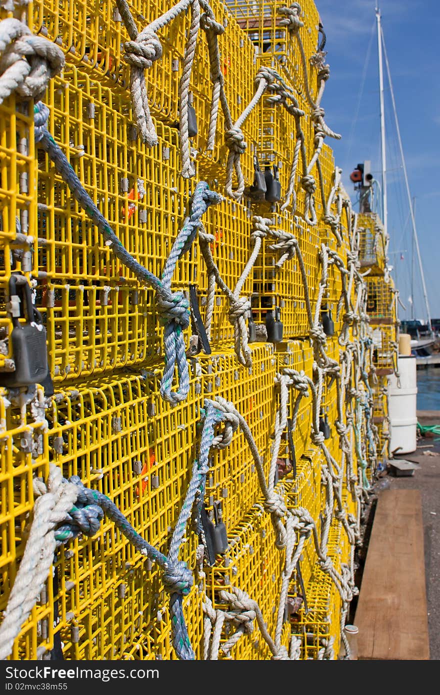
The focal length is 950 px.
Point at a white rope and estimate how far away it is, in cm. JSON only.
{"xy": [235, 295], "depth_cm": 247.6}
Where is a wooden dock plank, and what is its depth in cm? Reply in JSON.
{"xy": [394, 582], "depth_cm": 406.6}
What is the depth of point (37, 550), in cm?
174.8
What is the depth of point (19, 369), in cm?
172.6
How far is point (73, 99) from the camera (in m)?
1.908
